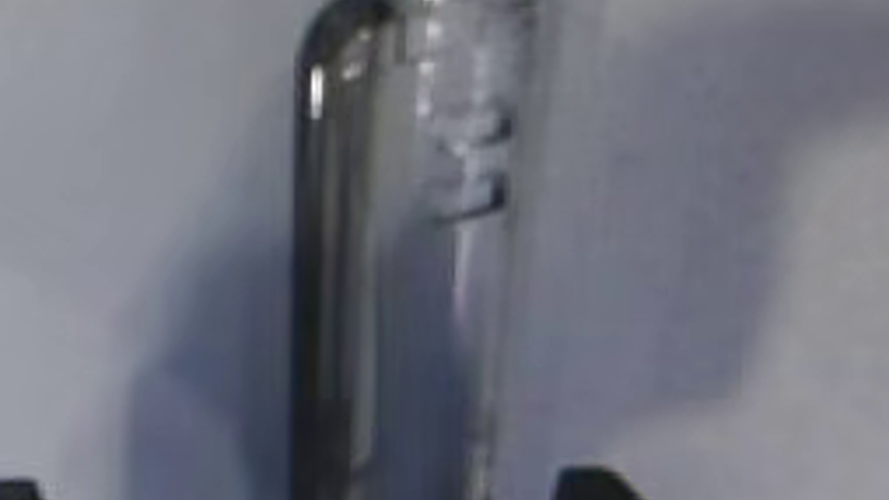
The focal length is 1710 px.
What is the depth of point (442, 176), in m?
0.115
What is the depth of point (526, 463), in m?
0.131
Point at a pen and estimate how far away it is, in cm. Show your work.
Position in the image: (414, 57)
Edges: (296, 369), (495, 387)
Size in pixels = √((495 − 296)² + (387 − 369)²) = 200 px
Real size ≈ 1.4 cm
Distance = focal length × real size / size in pixels = 1710 × 1.4 / 200 = 12.0 cm
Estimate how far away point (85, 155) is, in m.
0.123
